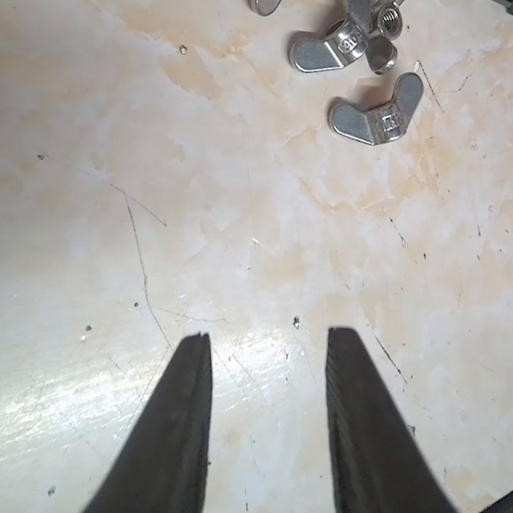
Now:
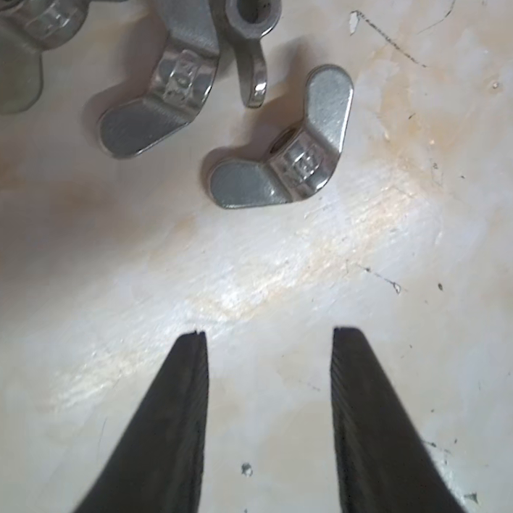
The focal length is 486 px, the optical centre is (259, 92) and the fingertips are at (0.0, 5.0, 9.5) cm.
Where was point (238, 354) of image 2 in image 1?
[314, 234]
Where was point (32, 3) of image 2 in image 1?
out of view
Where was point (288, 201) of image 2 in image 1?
[372, 143]
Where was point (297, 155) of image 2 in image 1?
[386, 115]
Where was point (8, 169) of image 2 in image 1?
[240, 44]
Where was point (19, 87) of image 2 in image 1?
[271, 0]
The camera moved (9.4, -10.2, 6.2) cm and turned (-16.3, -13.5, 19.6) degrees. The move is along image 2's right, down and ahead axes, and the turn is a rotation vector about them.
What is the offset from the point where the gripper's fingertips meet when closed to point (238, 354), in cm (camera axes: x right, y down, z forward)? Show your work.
Match in image 1: (314, 234)
Lens distortion: small
With the camera's turn undone = (314, 234) rotated by (16.3, 13.5, -19.6) degrees = (453, 51)
Disparity in y = 51 - 354 = -303 px
Pixels from centre = 51 - 92 = -41 px
Depth = (focal length * move down - pixels from centre * move ahead) / disparity = (486 * (-10.2) - (-41) * 6.2) / (-303) = (-4957.2 - (-254.2)) / (-303) = -4703 / (-303) = 15.5 cm
Right of the camera ~ -0.7 cm
Down from the camera ~ 7.8 cm
From the fingertips = (right, down, depth) - fingertips = (-0.7, 7.8, 15.5) - (0.0, 5.0, 9.5) = (-0.7, 2.8, 6.0) cm
Between the fingers? no
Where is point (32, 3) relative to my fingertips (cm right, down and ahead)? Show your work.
Match in image 1: out of view, so can't triangulate
Depth by eye ~ 11.9 cm
Right of the camera ~ -5.6 cm
Down from the camera ~ -2.0 cm
From the fingertips = (right, down, depth) - fingertips = (-5.6, -2.0, 11.9) - (0.0, 5.0, 9.5) = (-5.6, -7.0, 2.4) cm
Between the fingers? no
